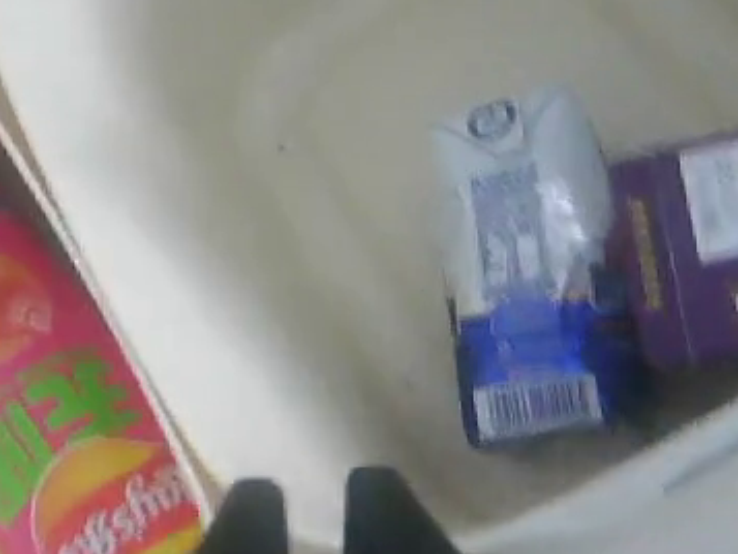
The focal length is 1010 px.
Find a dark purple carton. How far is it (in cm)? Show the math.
Pixel: (703, 251)
Opposite edges: (676, 146), (721, 360)
Apparent span = √((721 - 676)² + (360 - 146)²) = 219 px
Real span ≈ 5.2 cm
Depth = focal length × real span / apparent span = 1010 × 5.2 / 219 = 24.0 cm
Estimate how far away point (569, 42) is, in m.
0.349
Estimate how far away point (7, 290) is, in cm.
29.5
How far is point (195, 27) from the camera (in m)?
0.351
